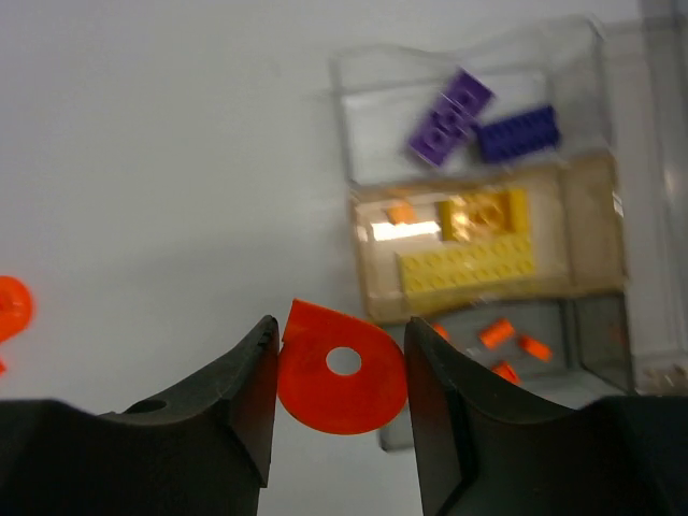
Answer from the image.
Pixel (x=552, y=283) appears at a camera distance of 306mm.
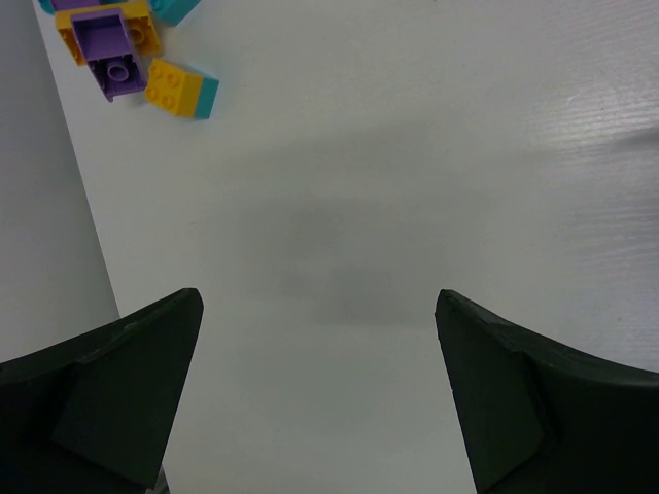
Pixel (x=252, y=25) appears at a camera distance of 292mm.
